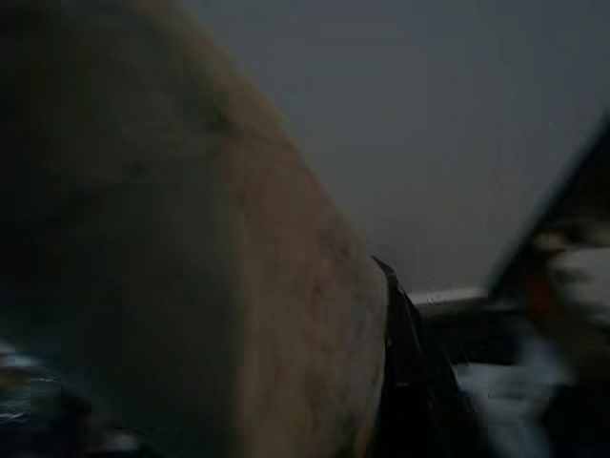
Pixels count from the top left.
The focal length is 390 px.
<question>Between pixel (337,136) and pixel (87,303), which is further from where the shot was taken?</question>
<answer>Pixel (337,136)</answer>
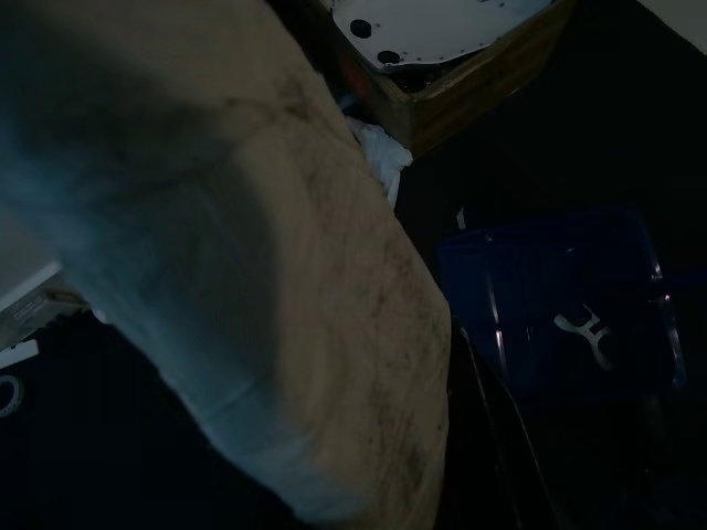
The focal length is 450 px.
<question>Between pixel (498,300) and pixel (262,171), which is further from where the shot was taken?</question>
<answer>Pixel (498,300)</answer>
